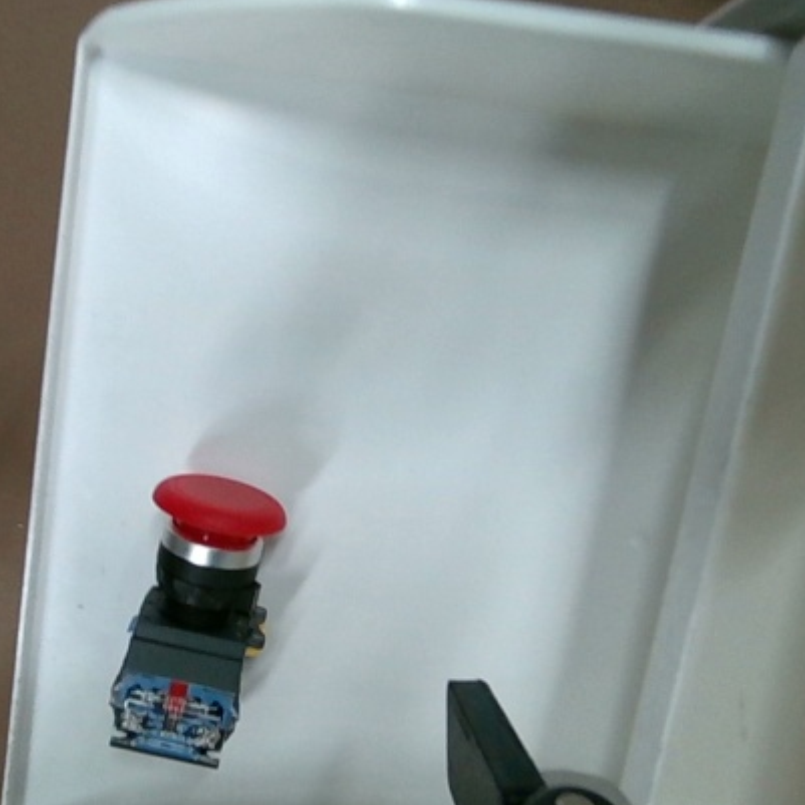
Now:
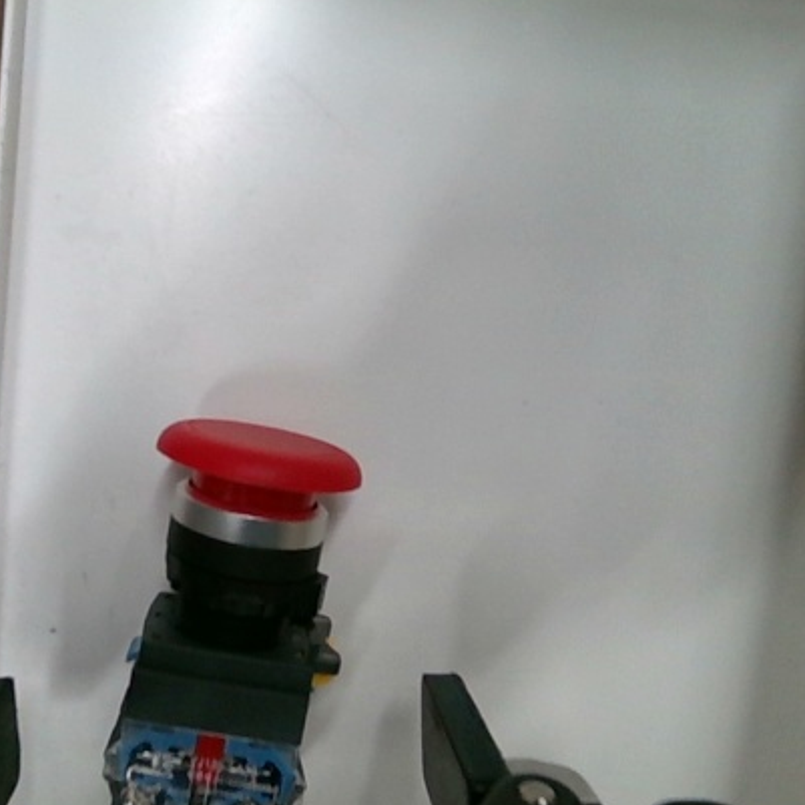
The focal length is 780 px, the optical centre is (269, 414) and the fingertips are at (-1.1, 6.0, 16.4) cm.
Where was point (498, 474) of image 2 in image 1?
[388, 516]
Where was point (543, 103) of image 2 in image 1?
[438, 262]
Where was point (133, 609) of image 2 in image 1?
[134, 595]
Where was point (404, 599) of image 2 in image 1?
[319, 598]
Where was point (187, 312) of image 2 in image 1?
[180, 396]
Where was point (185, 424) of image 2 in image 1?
[172, 482]
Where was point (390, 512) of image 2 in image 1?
[311, 538]
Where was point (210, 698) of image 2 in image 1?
[180, 660]
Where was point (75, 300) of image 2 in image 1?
[104, 386]
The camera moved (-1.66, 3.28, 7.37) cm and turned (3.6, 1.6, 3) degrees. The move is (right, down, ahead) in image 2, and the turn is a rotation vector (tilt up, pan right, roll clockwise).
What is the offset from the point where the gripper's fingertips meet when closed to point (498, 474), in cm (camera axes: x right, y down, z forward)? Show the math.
In image 1: (388, 516)
Lens distortion: small
Without the rotation = (388, 516) rotated by (-3.6, -1.6, -3) degrees = (373, 560)
Shift in x = 373 - 498 = -125 px
Pixels from centre = 373 - 269 = 104 px
Depth = (focal length * move right - pixels from centre * move ahead) / shift = (780 * (-1.66) - 104 * 7.37) / (-125) = (-1294.8 - 766.48) / (-125) = -2061.28 / (-125) = 16.5 cm
Right of the camera = (x - centre x) * depth / focal length = (498 - 269) * 16.5 / 780 = 4.8 cm
Down from the camera = (y - centre y) * depth / focal length = (474 - 414) * 16.5 / 780 = 1.3 cm
From the fingertips = (right, down, depth) - fingertips = (4.8, 1.3, 16.5) - (-1.1, 6.0, 16.4) = (5.9, -4.7, 0.1) cm
Between the fingers? no
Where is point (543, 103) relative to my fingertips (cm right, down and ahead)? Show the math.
In image 1: (438, 262)
Lens distortion: small
Without the rotation = (438, 262) rotated by (-3.6, -1.6, -3) degrees = (407, 305)
Shift in y = 305 - 103 = 202 px
Pixels from centre = 305 - 414 = -109 px
Depth = (focal length * move down - pixels from centre * move ahead) / shift = (780 * 3.28 - (-109) * 7.37) / 202 = (2558.4 - (-803.33)) / 202 = 3361.73 / 202 = 16.6 cm
Right of the camera = (x - centre x) * depth / focal length = (543 - 269) * 16.6 / 780 = 5.8 cm
Down from the camera = (y - centre y) * depth / focal length = (103 - 414) * 16.6 / 780 = -6.6 cm
From the fingertips = (right, down, depth) - fingertips = (5.8, -6.6, 16.6) - (-1.1, 6.0, 16.4) = (6.9, -12.6, 0.2) cm
Between the fingers? no
